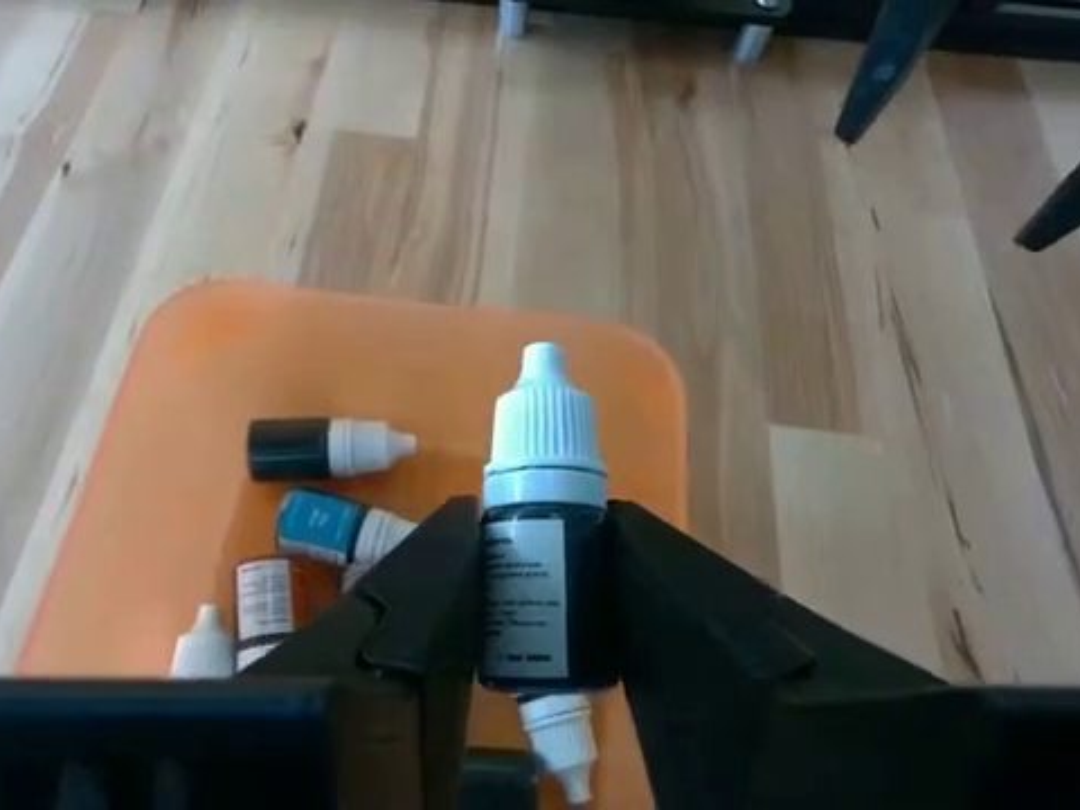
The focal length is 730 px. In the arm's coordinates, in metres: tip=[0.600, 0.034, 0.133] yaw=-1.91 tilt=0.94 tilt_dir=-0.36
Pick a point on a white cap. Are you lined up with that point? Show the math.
White cap: at (545, 428)
Going straight down, the gripper lands at: (553, 538)
Gap right in the image ≈ -0.003 m
Gap up in the image ≈ 0.008 m
Image right, in the arm's axes = (cos(yaw), sin(yaw)) = (cos(-1.91), sin(-1.91)) = (-0.333, -0.943)
Image up, in the arm's axes = (-sin(yaw), cos(yaw)) = (0.943, -0.333)
Move = gap right × image right + gap up × image up = -0.003 × (-0.333, -0.943) + 0.008 × (0.943, -0.333) = (0.009, 0.000) m
New position = tip + move = (0.600, 0.034) + (0.009, 0.000) = (0.609, 0.034) m
Distance to move = √(0.009² + 0.000²) = 0.009 m
Lined up (within 0.02 m)? 0.009 < 0.02, so yes
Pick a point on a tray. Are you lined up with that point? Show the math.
Tray: at (212, 428)
Going straight down, the gripper lands at: (553, 538)
Gap right in the image ≈ -0.096 m
Gap up in the image ≈ 0.079 m
Image right, in the arm's axes = (cos(yaw), sin(yaw)) = (cos(-1.91), sin(-1.91)) = (-0.333, -0.943)
Image up, in the arm's axes = (-sin(yaw), cos(yaw)) = (0.943, -0.333)
Move = gap right × image right + gap up × image up = -0.096 × (-0.333, -0.943) + 0.079 × (0.943, -0.333) = (0.106, 0.064) m
New position = tip + move = (0.600, 0.034) + (0.106, 0.064) = (0.706, 0.098) m
Distance to move = √(0.106² + 0.064²) = 0.124 m
Lined up (within 0.02 m)? 0.124 ≥ 0.02, so no
